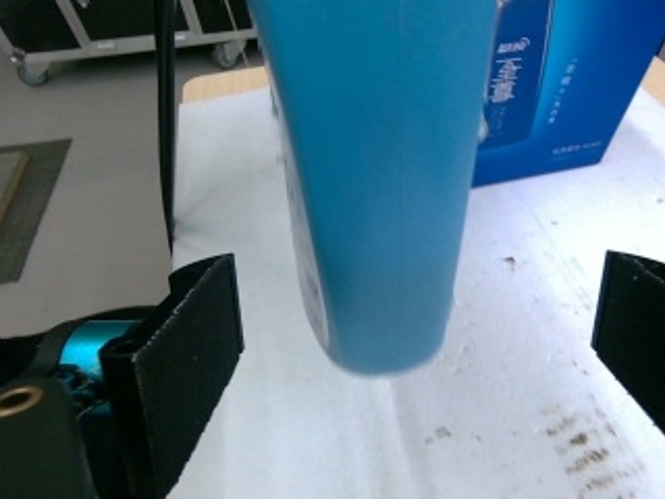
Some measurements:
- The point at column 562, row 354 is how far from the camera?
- About 28 centimeters.
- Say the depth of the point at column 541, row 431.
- About 26 centimeters.
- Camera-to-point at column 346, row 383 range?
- About 29 centimeters.
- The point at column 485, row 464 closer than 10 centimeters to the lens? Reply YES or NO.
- NO.
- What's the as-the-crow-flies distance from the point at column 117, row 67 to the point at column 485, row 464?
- About 209 centimeters.
